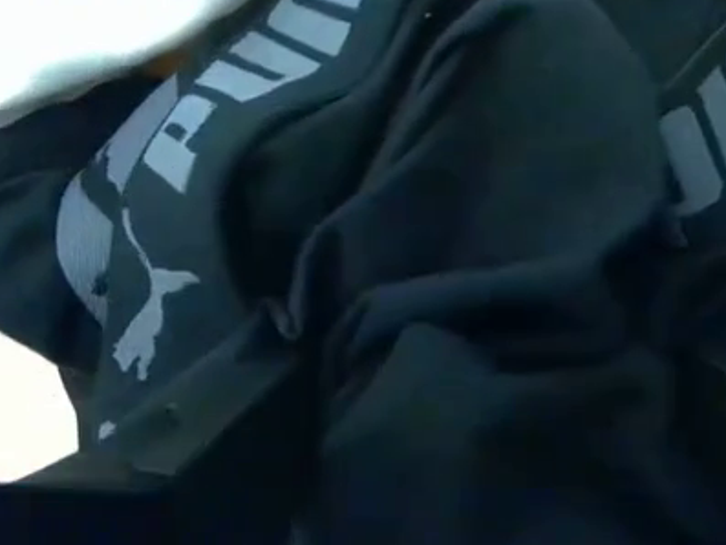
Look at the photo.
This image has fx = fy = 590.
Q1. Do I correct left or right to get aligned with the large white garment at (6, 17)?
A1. Easy: left.

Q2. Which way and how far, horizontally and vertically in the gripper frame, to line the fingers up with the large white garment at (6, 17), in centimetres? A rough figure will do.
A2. Move 9 cm to the left and 6 cm up.

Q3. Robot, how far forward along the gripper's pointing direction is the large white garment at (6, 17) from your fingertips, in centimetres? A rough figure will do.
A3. That'd be 2 cm.

